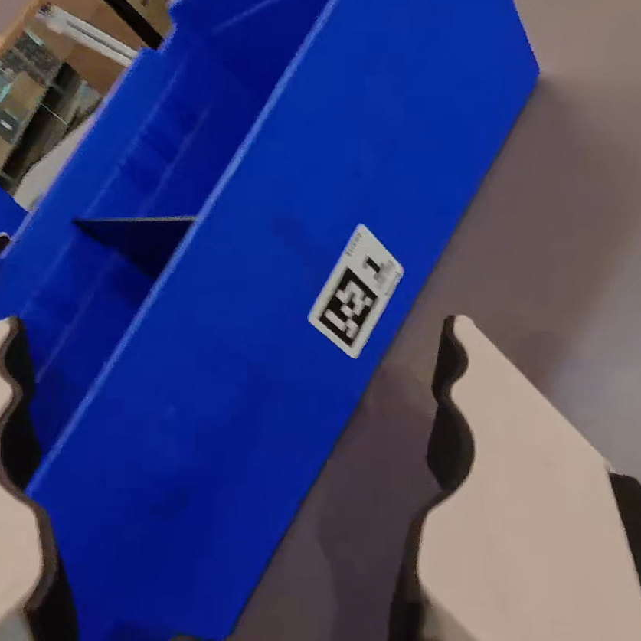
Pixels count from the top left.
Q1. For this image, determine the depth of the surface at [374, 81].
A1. 21.5 cm

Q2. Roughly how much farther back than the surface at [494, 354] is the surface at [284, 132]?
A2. 7.1 cm

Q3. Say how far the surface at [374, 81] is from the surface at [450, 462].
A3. 14.9 cm

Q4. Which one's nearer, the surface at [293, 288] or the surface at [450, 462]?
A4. the surface at [450, 462]

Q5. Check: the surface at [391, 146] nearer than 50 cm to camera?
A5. yes

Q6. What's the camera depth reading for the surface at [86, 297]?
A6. 34.1 cm

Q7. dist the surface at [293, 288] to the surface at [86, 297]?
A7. 18.5 cm

